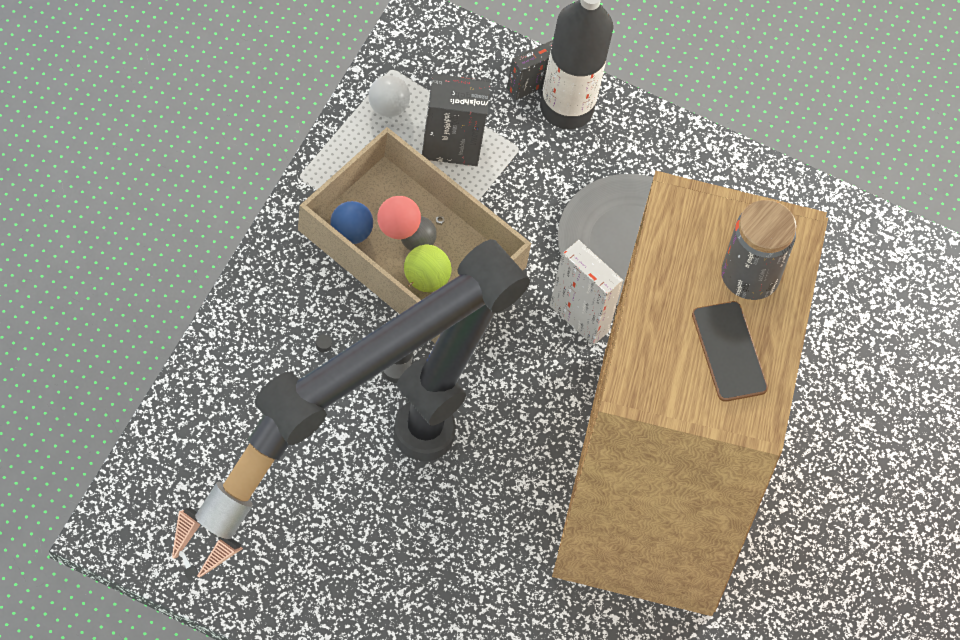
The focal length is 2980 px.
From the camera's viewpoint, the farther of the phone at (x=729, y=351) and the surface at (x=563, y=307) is the surface at (x=563, y=307).
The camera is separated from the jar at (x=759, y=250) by 3.92 m.
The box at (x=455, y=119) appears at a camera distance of 4.61 m.
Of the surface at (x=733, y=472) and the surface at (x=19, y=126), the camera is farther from the surface at (x=19, y=126).
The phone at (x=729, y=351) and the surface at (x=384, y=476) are 0.70 m apart.
